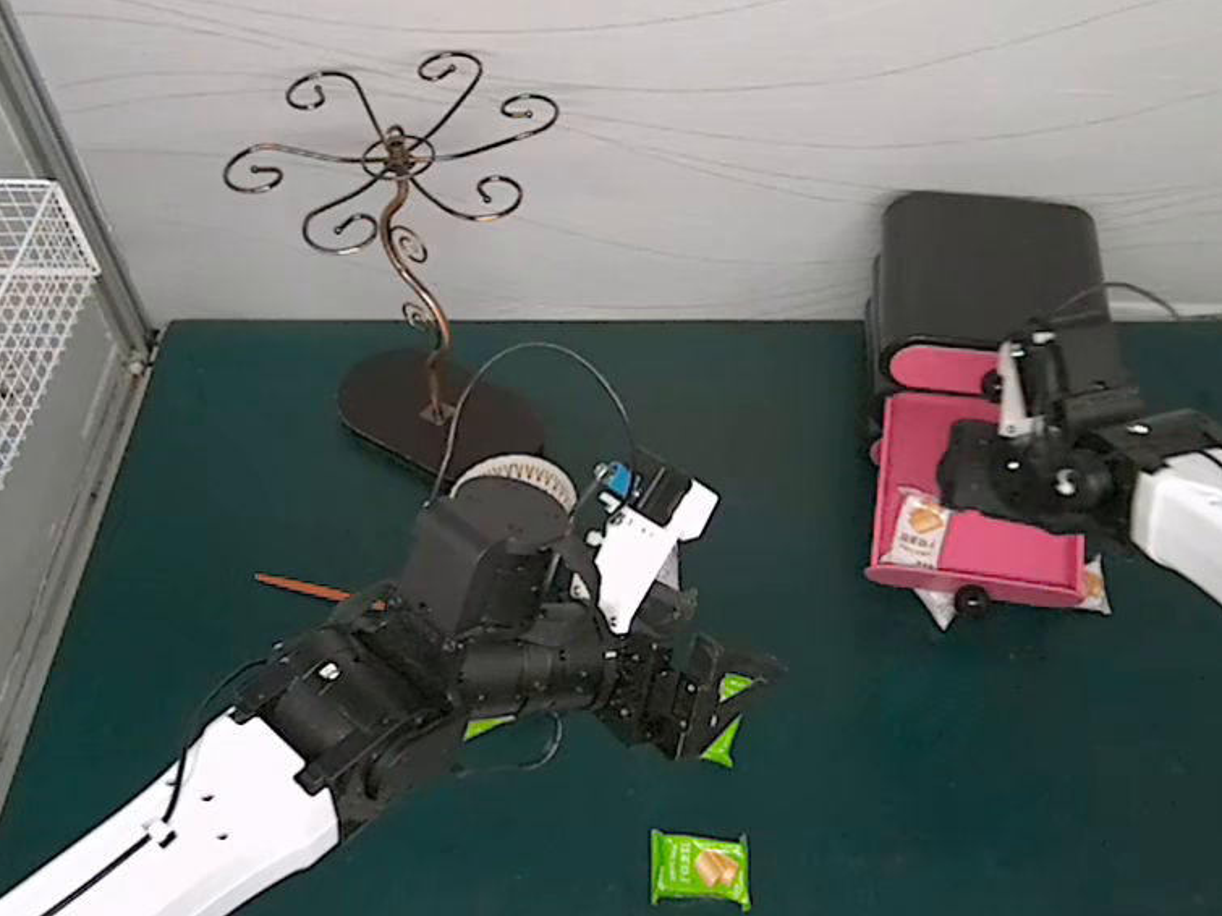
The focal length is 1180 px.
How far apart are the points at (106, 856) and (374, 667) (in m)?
0.135
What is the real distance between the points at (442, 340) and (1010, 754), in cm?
60.0
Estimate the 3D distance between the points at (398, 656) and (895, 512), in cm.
56.4
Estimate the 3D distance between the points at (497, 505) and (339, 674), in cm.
10.5
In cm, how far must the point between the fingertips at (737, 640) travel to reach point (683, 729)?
10.2
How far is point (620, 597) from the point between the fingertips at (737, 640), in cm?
10.7
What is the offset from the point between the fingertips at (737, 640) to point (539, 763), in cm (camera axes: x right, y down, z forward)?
-11.2, 5.7, -5.9
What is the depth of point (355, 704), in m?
0.532
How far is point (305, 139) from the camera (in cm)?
92.9
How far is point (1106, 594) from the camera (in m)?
1.026
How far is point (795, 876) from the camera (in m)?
0.871
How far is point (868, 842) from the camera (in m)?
0.907
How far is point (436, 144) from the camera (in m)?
0.926
